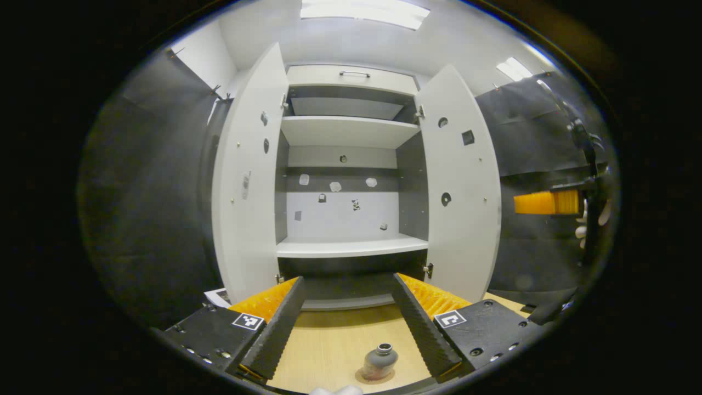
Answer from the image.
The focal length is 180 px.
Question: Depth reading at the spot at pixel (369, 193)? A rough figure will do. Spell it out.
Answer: Seventy-four centimetres

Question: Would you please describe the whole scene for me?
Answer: A fisheye view shows a white cabinet with both doors open and mostly bare shelves, with small stickers or patches scattered over its doors and back. Black and orange gripper jaws reach in from the bottom, with a small, dark-rimmed grey container on the light wood-coloured surface between them. Dark panels stand on either side, and another orange gripper-like part is visible at the right.

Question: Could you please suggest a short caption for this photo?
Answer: Gripper facing an open white cabinet

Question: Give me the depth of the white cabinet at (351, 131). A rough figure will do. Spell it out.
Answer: Fifty-eight centimetres

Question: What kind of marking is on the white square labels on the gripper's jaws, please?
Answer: Black-and-white square marker patterns

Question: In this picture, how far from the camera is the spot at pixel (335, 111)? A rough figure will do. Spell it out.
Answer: Sixty-six centimetres

